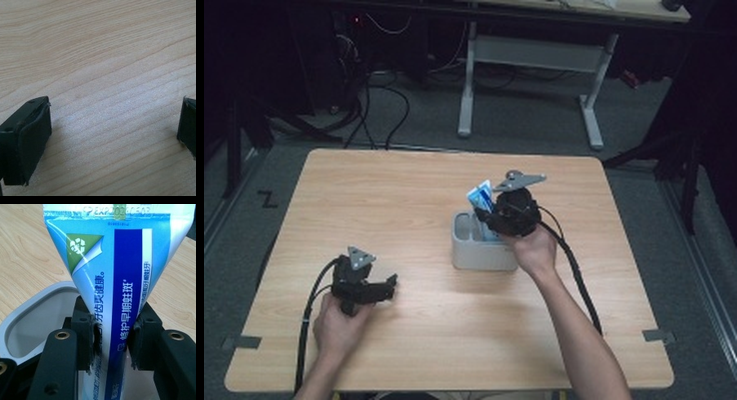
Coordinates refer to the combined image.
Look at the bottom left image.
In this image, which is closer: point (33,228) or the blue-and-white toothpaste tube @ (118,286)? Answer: The blue-and-white toothpaste tube @ (118,286).
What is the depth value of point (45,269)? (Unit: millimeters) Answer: 297 millimeters.
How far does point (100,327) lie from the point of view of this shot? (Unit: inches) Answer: 3.3 inches.
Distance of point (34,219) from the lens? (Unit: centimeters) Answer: 37.3 centimeters.
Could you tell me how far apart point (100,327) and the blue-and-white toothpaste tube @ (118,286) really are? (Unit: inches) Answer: 0.8 inches.
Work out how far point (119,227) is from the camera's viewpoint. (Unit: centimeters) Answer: 7.1 centimeters.
